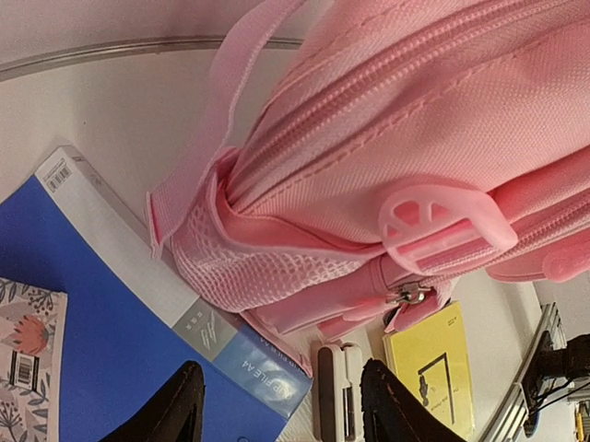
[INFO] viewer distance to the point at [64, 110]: 0.257 m
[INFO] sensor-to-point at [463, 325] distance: 0.368 m
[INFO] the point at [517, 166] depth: 0.074 m
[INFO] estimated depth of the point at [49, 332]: 0.171 m
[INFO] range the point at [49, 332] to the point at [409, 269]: 0.235 m
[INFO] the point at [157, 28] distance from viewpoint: 0.345 m
